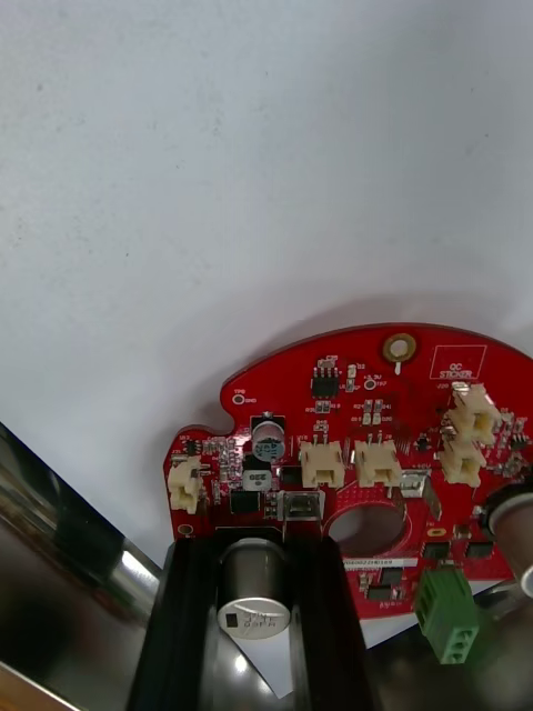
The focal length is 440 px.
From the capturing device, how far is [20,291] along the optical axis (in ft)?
0.273

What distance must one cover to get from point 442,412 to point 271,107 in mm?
67

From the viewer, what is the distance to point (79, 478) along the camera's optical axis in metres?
0.102

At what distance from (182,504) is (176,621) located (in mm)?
21

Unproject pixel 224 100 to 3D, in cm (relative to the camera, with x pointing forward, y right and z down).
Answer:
(7.4, -0.5, -4.1)

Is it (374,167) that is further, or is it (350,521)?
(350,521)

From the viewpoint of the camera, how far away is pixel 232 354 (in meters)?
0.093

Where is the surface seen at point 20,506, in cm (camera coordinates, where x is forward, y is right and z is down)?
(9.9, -5.4, 3.7)

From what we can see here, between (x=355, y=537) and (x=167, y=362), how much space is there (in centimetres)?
6.3

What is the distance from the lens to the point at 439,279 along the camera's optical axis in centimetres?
9.0

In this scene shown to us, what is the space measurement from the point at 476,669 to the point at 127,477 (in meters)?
0.114

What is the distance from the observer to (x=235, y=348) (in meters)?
0.092

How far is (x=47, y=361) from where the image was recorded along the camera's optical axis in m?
0.090

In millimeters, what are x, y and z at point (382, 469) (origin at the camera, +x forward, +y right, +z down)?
(88, 26, 25)

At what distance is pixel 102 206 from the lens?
0.079 metres

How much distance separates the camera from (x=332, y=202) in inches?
3.24

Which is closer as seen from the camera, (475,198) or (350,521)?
(475,198)

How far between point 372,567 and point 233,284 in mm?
78

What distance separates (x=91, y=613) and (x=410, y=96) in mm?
136

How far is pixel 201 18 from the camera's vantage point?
69 millimetres
